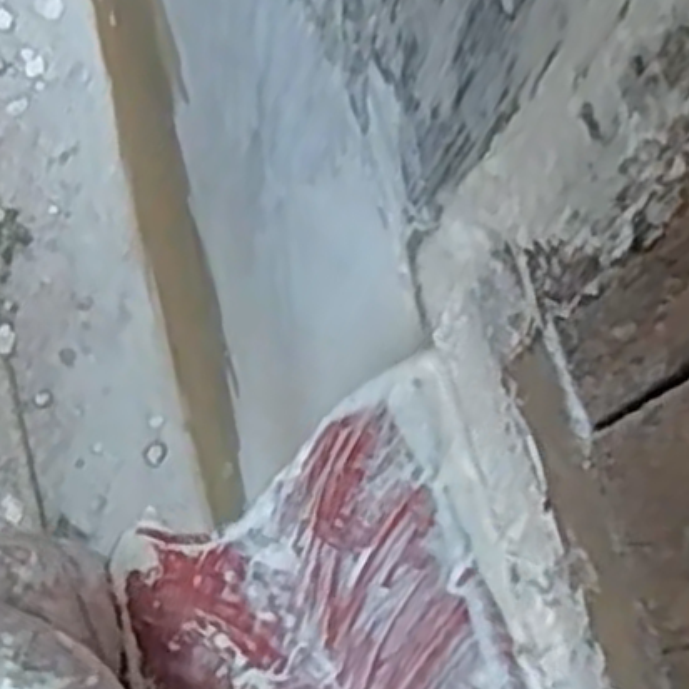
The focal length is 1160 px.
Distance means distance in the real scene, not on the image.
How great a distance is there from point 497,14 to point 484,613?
123 millimetres

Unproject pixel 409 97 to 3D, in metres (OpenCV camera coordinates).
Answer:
(0.013, -0.051, 0.245)

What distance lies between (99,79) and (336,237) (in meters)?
0.847

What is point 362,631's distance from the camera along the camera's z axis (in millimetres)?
264

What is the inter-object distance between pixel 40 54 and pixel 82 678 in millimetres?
963

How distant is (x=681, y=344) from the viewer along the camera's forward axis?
171 mm

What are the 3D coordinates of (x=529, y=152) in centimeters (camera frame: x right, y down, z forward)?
(3.1, -3.2, 20.1)

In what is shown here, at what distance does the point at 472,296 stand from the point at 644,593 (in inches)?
2.94

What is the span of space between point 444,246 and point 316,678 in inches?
4.05

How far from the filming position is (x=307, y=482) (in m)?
0.276

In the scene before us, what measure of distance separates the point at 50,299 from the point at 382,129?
2.702ft

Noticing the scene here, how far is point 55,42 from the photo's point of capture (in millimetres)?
1120

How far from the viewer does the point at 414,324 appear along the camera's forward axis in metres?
0.274

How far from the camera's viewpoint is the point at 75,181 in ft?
3.541

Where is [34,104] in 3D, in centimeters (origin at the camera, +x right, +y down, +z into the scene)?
(-30.0, -23.3, 110.0)

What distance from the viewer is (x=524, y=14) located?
0.621 ft

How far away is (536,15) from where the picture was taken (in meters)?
0.185

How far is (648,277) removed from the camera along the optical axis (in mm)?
174
